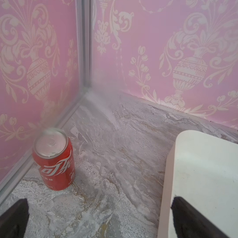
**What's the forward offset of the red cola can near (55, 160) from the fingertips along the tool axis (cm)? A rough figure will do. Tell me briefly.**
Approximately 11 centimetres.

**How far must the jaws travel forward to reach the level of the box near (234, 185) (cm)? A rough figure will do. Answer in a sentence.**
The box near (234, 185) is 17 centimetres ahead.

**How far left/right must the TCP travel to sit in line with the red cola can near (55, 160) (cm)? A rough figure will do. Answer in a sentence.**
My estimate is 7 centimetres to the left.

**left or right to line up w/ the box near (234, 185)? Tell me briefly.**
The box near (234, 185)? right.

